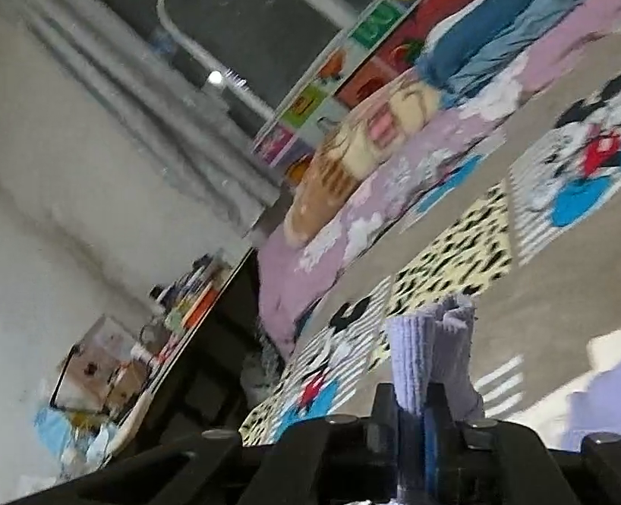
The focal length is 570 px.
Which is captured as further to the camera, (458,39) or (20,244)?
(20,244)

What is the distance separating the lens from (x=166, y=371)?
1608mm

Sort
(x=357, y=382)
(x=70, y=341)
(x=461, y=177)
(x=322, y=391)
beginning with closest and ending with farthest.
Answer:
(x=357, y=382)
(x=322, y=391)
(x=461, y=177)
(x=70, y=341)

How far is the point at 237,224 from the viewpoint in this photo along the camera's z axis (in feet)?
6.340

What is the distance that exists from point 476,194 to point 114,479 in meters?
0.922

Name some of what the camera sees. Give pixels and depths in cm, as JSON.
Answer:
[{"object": "ribbed lilac cuff", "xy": [431, 349], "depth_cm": 12.9}]

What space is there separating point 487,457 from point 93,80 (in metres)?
1.981

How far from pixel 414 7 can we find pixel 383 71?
0.217 meters

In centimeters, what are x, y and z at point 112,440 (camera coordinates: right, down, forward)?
(-56.7, 50.9, 145.6)

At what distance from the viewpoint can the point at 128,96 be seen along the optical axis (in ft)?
5.957

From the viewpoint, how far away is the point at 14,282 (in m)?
2.150

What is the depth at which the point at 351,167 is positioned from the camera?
1.421 metres

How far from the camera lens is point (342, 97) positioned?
5.653 ft

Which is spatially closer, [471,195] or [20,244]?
[471,195]

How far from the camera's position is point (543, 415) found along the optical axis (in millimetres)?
379

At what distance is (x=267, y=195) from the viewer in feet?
6.216

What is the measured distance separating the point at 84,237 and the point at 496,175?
1984mm

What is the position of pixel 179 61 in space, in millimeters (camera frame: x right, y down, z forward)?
(-468, -652, 1849)
